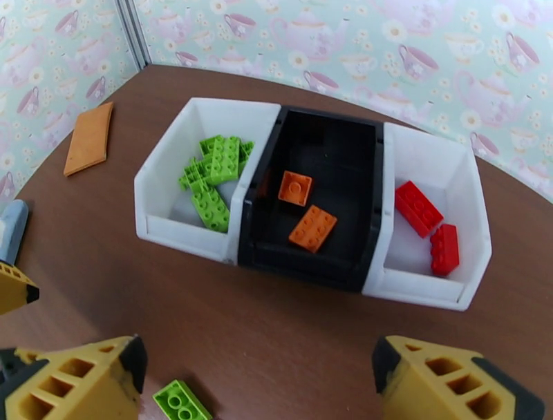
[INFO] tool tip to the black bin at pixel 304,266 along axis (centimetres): 14.9
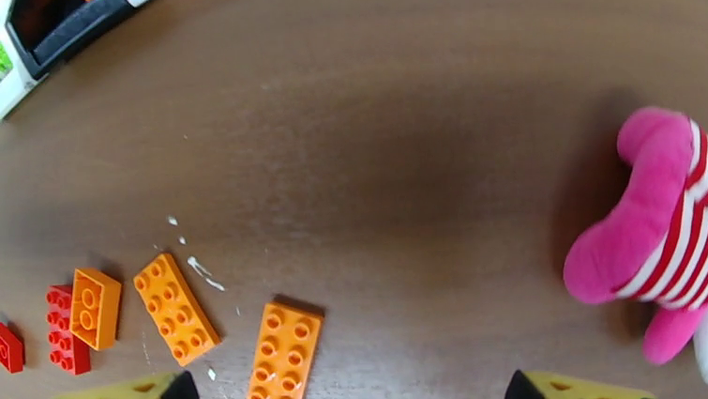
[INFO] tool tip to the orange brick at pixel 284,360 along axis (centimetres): 7.8
